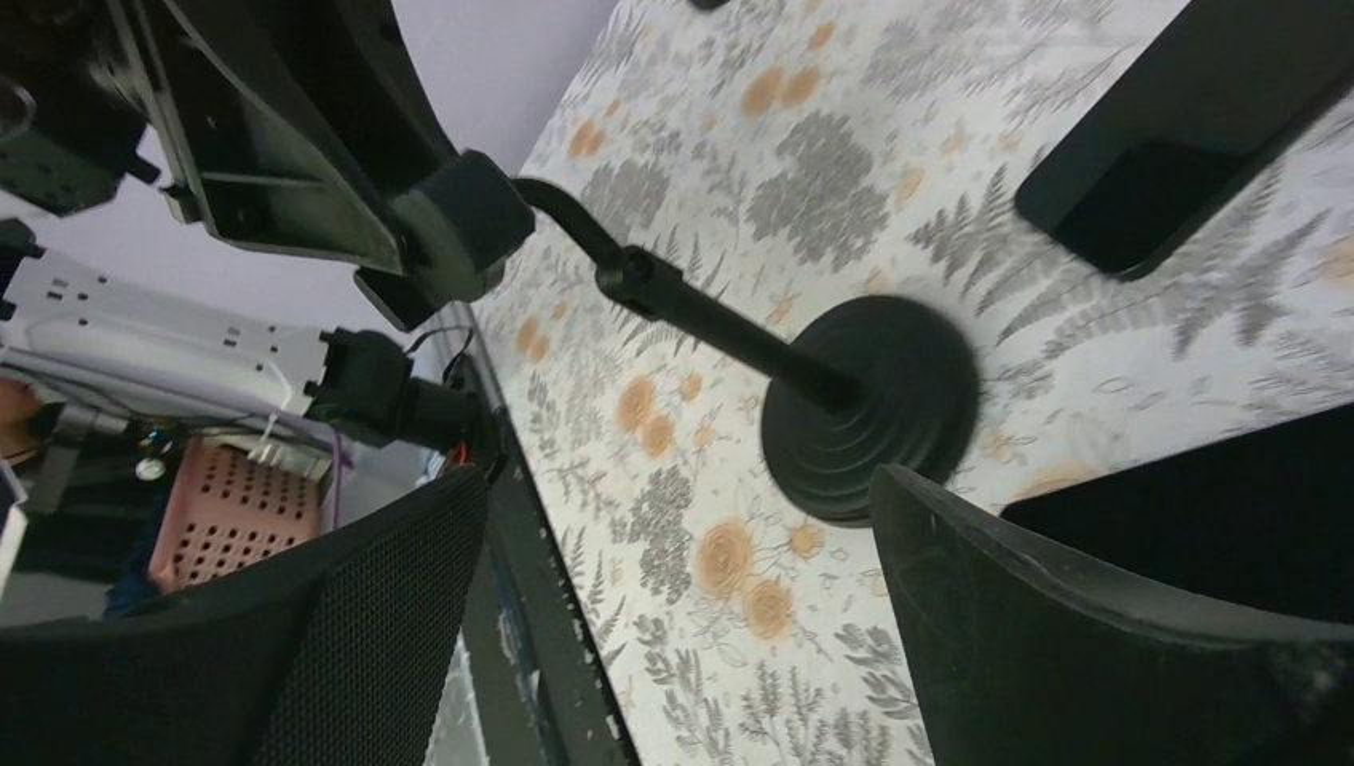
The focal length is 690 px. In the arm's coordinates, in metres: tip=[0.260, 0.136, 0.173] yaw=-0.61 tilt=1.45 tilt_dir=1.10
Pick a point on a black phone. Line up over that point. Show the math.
Black phone: pixel (1233, 80)
Spot straight below the gripper: (1029, 596)
Error right in the image ≈ 0.119 m
Error up in the image ≈ 0.164 m
Image right, in the arm's axes = (cos(yaw), sin(yaw)) = (cos(-0.61), sin(-0.61)) = (0.820, -0.573)
Image up, in the arm's axes = (-sin(yaw), cos(yaw)) = (0.573, 0.820)
Move = error right × image right + error up × image up = 0.119 × (0.820, -0.573) + 0.164 × (0.573, 0.820) = (0.192, 0.066) m
Goal = tip + move = (0.260, 0.136) + (0.192, 0.066) = (0.452, 0.202) m
Length of the move = √(0.192² + 0.066²) = 0.203 m
Already lined up (within 0.02 m)? 0.203 ≥ 0.02, so no
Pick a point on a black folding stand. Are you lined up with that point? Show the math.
Black folding stand: pixel (872, 394)
Spot straight below the gripper: (1029, 596)
Error right in the image ≈ -0.040 m
Error up in the image ≈ 0.093 m
Image right, in the arm's axes = (cos(yaw), sin(yaw)) = (cos(-0.61), sin(-0.61)) = (0.820, -0.573)
Image up, in the arm's axes = (-sin(yaw), cos(yaw)) = (0.573, 0.820)
Move = error right × image right + error up × image up = -0.040 × (0.820, -0.573) + 0.093 × (0.573, 0.820) = (0.020, 0.099) m
Goal = tip + move = (0.260, 0.136) + (0.020, 0.099) = (0.280, 0.235) m
Length of the move = √(0.020² + 0.099²) = 0.101 m
Lined up (within 0.02 m)? 0.101 ≥ 0.02, so no
